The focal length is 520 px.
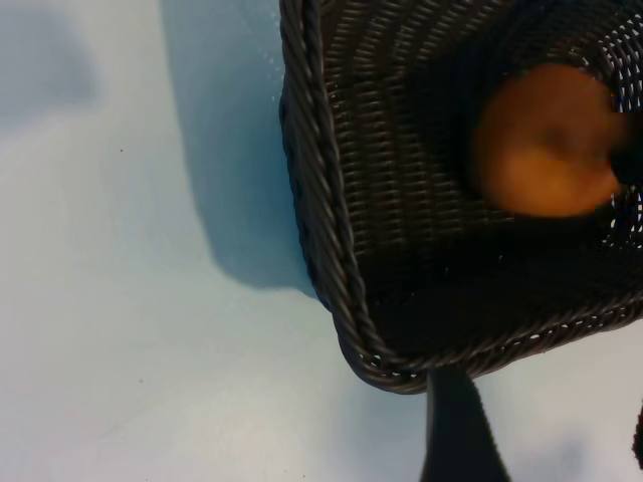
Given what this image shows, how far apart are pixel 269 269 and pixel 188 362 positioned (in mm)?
43

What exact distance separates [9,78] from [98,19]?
3.3 centimetres

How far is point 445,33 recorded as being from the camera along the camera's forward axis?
7.57 inches

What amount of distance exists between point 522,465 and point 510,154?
152 millimetres

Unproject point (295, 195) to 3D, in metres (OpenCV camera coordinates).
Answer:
(-0.012, -0.012, 0.192)

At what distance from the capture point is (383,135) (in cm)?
19.9

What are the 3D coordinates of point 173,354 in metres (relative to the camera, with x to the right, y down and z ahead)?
(-0.054, 0.044, 0.180)

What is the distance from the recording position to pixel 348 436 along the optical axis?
0.210 m

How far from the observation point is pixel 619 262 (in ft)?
0.705

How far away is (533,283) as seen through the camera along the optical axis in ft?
0.658

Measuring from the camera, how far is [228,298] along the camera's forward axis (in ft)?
0.617

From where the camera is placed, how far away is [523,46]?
214 mm

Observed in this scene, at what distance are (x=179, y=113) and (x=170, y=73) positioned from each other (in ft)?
0.045

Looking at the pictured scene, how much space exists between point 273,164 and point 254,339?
6.6cm

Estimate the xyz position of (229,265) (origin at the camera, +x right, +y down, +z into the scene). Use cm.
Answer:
(-3.6, 1.4, 18.8)

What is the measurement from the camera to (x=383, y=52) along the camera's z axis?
7.54 inches

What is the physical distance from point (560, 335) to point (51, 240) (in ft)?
0.556

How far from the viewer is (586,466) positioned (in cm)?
26.4
